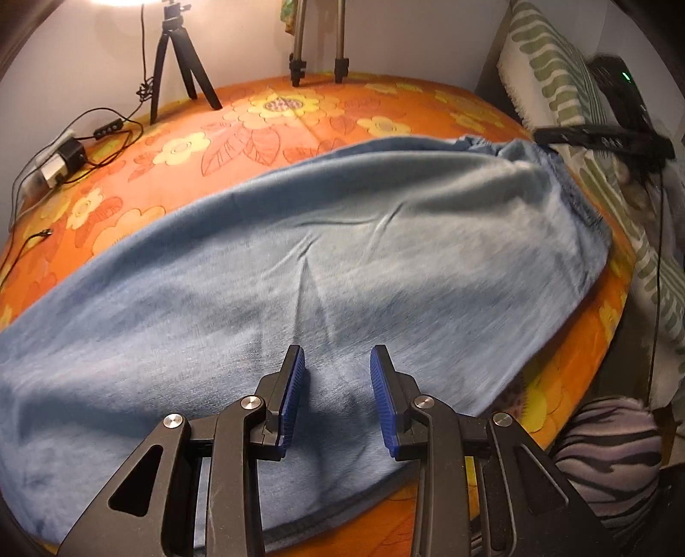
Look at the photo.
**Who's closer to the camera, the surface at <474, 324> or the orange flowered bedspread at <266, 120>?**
the surface at <474, 324>

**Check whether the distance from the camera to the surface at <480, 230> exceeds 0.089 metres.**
yes

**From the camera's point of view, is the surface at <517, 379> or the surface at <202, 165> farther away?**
the surface at <202, 165>

